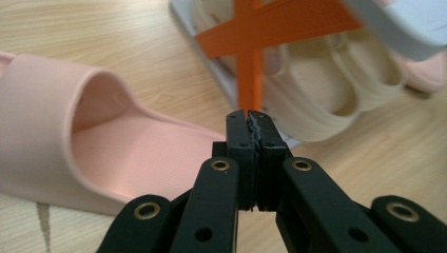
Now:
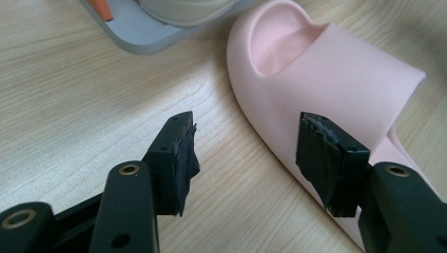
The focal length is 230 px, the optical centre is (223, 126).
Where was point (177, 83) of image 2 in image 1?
hidden
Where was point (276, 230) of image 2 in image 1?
out of view
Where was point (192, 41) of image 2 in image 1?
[303, 148]
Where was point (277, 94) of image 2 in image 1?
hidden
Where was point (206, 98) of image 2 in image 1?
hidden
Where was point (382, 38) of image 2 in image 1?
out of view
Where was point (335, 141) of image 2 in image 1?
on the gripper
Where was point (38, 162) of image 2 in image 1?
hidden
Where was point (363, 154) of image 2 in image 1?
on the gripper
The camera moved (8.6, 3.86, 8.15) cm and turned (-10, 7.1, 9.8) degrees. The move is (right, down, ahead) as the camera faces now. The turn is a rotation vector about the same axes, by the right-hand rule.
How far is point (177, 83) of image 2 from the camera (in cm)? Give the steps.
Match in image 1: hidden, so can't triangulate
Depth ~ 18.1 cm
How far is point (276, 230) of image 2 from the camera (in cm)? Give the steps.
Match in image 1: out of view, so can't triangulate
Depth ~ 16.8 cm
